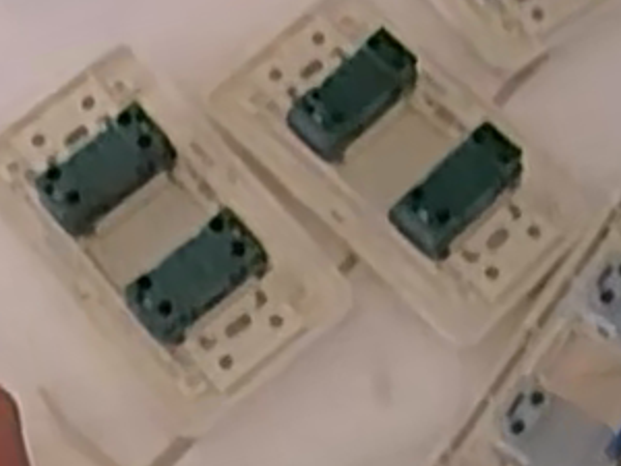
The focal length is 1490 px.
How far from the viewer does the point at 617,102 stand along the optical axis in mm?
488

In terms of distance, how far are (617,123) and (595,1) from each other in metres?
0.043

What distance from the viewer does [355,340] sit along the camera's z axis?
0.474 m

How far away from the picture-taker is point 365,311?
47.6 centimetres

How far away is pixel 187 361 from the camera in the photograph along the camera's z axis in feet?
1.524

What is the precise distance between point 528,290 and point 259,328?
0.085 metres

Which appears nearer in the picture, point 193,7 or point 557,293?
point 557,293

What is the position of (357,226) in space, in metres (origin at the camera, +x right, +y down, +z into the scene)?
(0.015, -0.002, 0.477)

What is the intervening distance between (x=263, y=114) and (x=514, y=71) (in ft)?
0.276

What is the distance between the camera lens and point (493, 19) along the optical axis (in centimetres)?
49.0

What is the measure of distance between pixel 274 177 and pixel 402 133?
45mm

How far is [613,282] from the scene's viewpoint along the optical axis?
0.439 metres

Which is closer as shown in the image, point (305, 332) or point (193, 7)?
point (305, 332)

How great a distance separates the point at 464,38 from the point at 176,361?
0.141 meters

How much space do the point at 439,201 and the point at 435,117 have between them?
4.7 cm

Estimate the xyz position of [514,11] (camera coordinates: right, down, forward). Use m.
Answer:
(0.068, -0.073, 0.489)

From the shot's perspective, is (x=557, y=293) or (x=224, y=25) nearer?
(x=557, y=293)

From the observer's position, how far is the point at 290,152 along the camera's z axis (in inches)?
18.98

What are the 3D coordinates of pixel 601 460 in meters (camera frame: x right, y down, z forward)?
(0.083, 0.065, 0.423)

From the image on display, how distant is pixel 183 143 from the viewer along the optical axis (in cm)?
48.5

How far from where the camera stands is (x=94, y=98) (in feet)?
1.607
